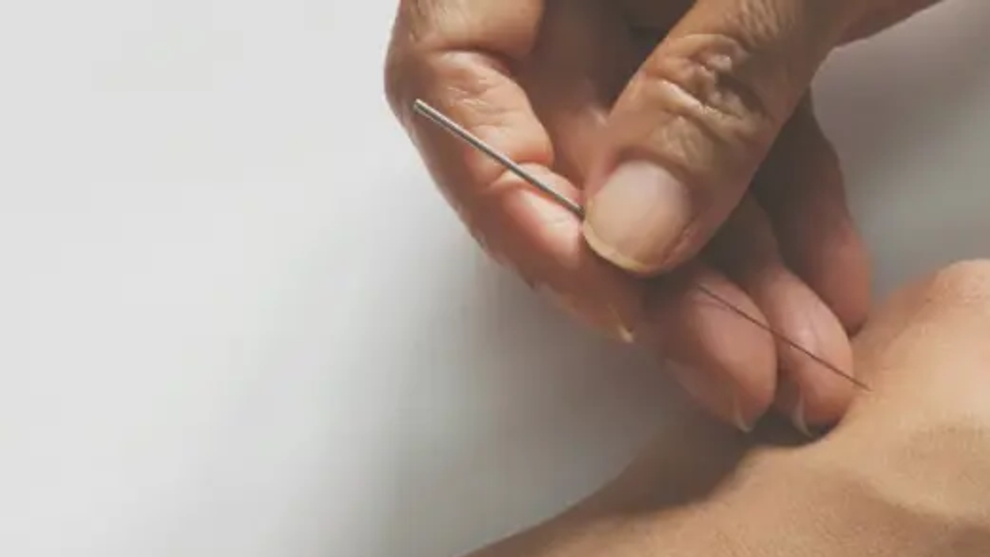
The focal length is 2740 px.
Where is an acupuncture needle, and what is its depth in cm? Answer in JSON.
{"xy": [580, 213], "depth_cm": 38.8}
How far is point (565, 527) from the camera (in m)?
0.414
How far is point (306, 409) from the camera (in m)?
0.436
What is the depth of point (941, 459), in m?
0.396
